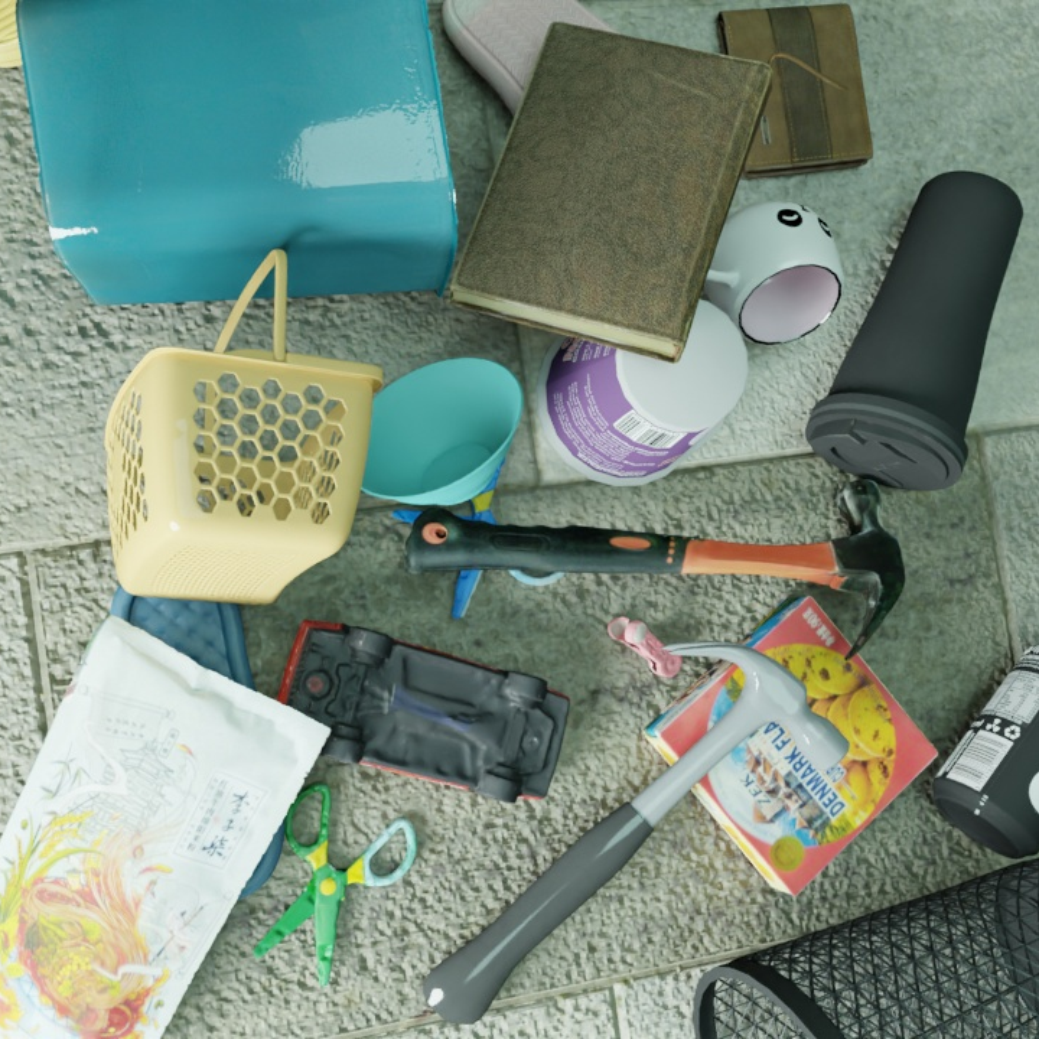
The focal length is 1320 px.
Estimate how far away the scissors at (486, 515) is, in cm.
87.6
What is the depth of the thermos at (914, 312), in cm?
91.2
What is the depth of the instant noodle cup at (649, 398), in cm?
85.1
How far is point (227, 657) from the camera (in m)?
0.772
